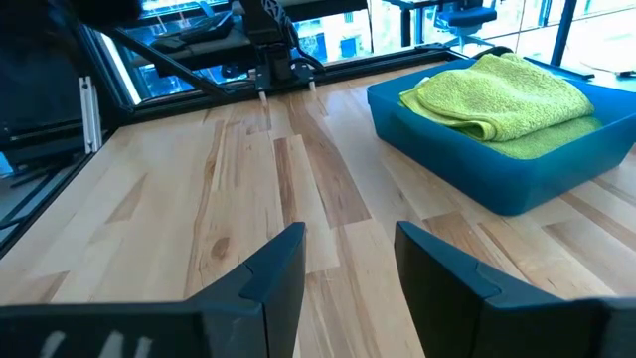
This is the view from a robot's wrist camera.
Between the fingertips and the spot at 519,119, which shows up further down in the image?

the fingertips

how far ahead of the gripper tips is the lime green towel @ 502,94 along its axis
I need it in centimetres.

26.4

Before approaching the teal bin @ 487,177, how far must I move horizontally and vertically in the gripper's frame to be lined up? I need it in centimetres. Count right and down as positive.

(13.6, 4.4)

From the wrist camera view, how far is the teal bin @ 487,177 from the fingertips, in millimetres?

226

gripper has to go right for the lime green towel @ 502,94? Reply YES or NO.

YES

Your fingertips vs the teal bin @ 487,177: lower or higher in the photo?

lower

